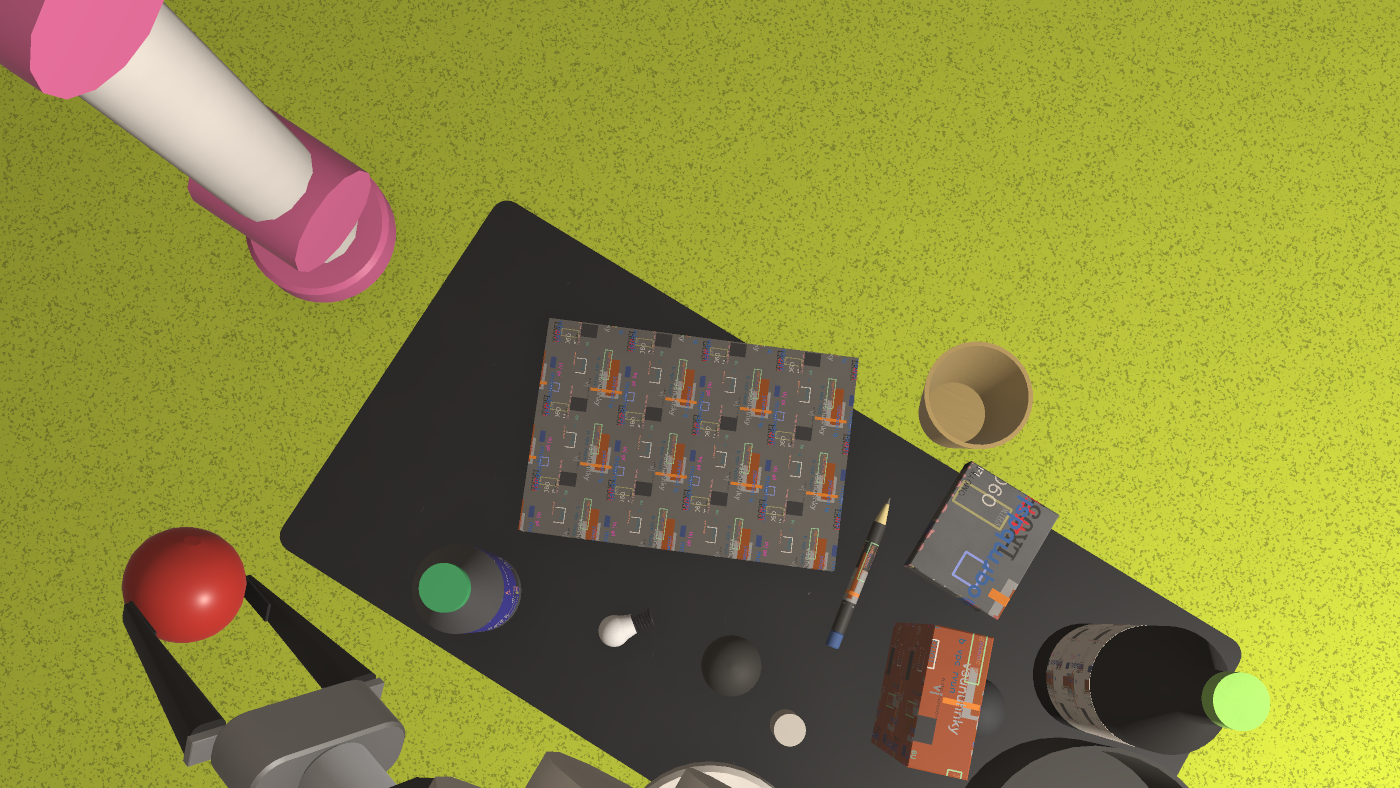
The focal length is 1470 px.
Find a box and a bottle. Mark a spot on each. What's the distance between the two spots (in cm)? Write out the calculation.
Box: at (932, 697), depth ≈ 89.2 cm
Bottle: at (465, 590), depth ≈ 89.5 cm
Offset in the image plane ≈ 29.1 cm
Depth offset = 89.5 - 89.2 = 0.3 cm
Distance = √(offset in the image plane² + depth offset²) = √(29.1² + 0.3²) = 29.1 cm
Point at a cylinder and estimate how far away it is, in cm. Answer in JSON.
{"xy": [787, 727], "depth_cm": 100.9}
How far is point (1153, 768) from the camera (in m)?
0.98
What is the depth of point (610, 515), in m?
1.06
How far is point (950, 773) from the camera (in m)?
0.89
